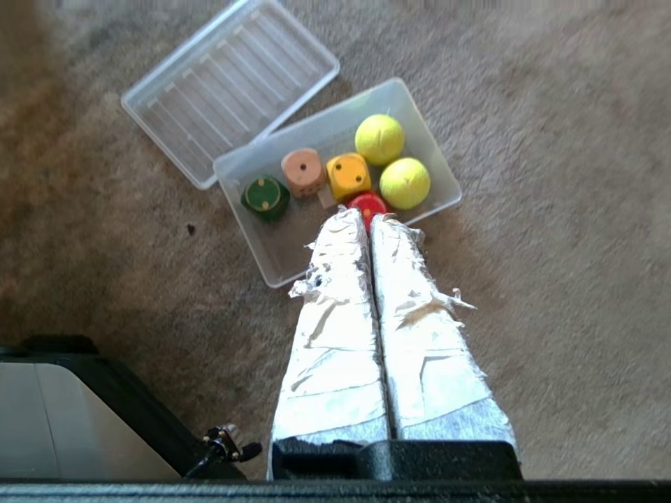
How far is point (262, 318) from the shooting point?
61.5cm

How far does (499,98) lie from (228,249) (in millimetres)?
452

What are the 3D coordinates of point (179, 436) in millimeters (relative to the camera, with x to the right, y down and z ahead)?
(-140, 165, 395)

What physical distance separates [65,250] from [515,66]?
2.323 feet

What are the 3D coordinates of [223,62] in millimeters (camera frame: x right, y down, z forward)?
(-167, -279, 657)

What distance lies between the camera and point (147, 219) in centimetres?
63.0

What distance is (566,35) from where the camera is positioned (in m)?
0.679

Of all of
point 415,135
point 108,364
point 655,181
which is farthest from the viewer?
point 655,181

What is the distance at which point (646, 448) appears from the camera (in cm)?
60.4

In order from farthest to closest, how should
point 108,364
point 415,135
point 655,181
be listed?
point 655,181 > point 415,135 > point 108,364

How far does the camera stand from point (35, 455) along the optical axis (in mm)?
352

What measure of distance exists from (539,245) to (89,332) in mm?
641

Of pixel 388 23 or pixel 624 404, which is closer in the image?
pixel 624 404

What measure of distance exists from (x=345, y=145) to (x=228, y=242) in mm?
213

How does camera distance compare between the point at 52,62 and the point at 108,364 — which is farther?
the point at 52,62

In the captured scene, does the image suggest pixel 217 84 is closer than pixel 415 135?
No

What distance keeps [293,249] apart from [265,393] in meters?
0.199

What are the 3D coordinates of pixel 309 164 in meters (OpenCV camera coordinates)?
(-0.035, -0.114, 0.590)

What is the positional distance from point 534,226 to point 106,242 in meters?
0.607

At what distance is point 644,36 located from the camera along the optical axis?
68.2 centimetres

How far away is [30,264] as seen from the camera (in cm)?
61.9

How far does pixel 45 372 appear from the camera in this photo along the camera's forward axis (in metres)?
0.354

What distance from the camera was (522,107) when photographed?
66.2cm
